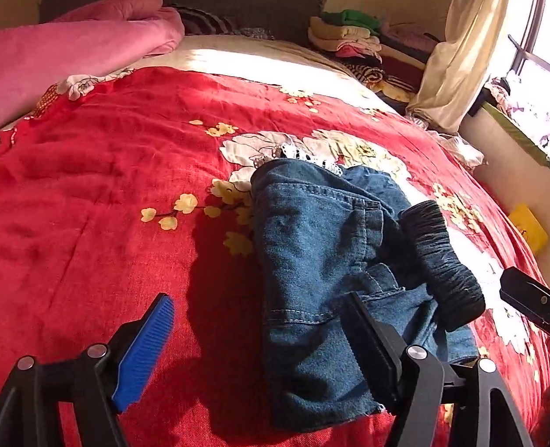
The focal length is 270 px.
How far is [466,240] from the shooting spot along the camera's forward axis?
0.303m

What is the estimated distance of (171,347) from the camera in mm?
135

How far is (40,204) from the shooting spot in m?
0.169

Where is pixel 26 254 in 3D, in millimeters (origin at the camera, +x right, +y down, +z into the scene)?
(-188, 22, 140)

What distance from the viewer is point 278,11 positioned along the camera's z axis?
1475mm

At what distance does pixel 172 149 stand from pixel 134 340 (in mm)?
228

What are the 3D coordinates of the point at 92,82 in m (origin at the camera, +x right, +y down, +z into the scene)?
(-0.311, -0.250, 0.343)

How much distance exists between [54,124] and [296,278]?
0.379m

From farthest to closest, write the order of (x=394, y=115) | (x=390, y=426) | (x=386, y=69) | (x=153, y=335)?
(x=386, y=69) > (x=394, y=115) > (x=390, y=426) > (x=153, y=335)

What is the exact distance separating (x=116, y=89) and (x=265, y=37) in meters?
1.469

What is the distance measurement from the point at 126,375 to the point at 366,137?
0.472m

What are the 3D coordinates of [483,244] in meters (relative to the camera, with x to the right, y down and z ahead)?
(0.310, 0.028, 0.311)

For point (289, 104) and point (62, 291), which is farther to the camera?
point (289, 104)

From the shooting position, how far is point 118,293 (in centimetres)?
14.8

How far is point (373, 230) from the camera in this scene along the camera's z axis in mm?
181

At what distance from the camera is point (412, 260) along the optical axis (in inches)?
6.61

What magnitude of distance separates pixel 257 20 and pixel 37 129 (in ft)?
5.789

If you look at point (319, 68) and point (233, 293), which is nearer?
point (233, 293)

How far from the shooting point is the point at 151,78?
402 millimetres

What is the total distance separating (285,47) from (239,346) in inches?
59.61

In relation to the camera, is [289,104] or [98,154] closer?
[98,154]

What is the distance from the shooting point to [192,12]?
115.8 cm

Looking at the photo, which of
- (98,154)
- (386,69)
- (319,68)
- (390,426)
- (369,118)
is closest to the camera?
(390,426)
